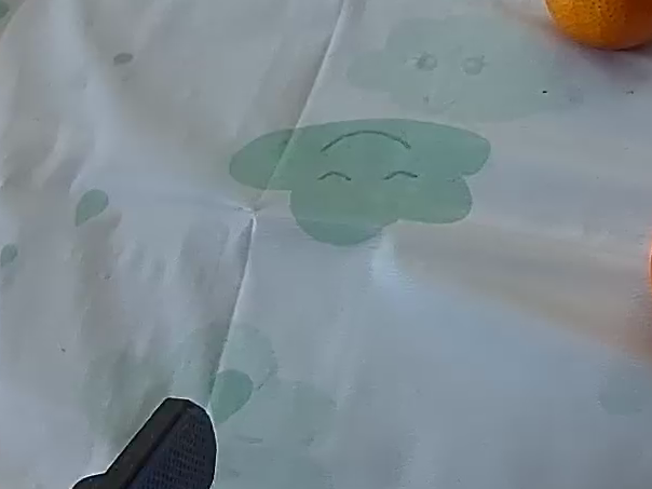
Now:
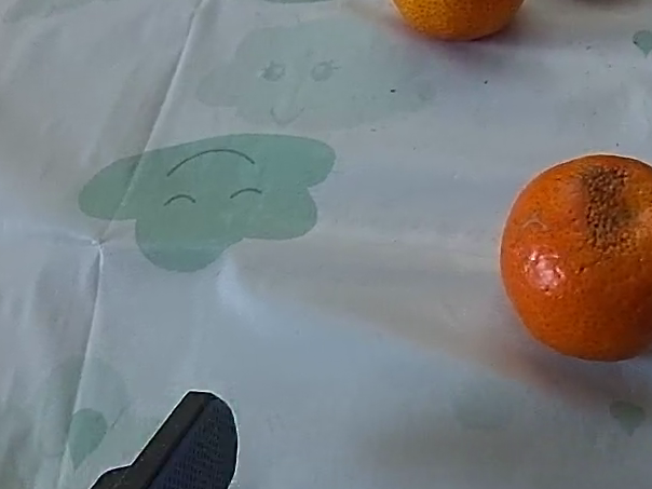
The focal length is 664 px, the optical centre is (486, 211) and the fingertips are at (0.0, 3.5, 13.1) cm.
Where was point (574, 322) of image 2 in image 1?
out of view
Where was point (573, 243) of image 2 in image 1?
out of view
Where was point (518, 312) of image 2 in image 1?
out of view
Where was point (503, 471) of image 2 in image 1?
[637, 453]
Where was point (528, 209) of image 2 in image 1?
out of view
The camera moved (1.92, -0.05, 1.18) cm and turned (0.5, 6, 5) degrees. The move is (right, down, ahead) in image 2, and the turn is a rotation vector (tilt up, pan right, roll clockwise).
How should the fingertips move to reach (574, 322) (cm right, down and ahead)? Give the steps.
Same point in image 1: out of view, so can't triangulate
Depth ≈ 12.0 cm
Right of the camera = (x − centre x) × depth / focal length = (574 − 486) × 12.0 / 664 = 1.6 cm
Down from the camera = (y − centre y) × depth / focal length = (322 − 211) × 12.0 / 664 = 2.0 cm
From the fingertips = (right, down, depth) − fingertips = (1.6, 2.0, 12.0) − (0.0, 3.5, 13.1) = (1.6, -1.5, -1.1) cm
If I closed now, would that point be between the fingertips? maybe
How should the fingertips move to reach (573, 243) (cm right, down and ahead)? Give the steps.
Same point in image 1: out of view, so can't triangulate
Depth ≈ 12.0 cm
Right of the camera = (x − centre x) × depth / focal length = (573 − 486) × 12.0 / 664 = 1.6 cm
Down from the camera = (y − centre y) × depth / focal length = (243 − 211) × 12.0 / 664 = 0.6 cm
From the fingertips = (right, down, depth) − fingertips = (1.6, 0.6, 12.0) − (0.0, 3.5, 13.1) = (1.6, -2.9, -1.1) cm
If I closed now, would that point be between the fingertips? no
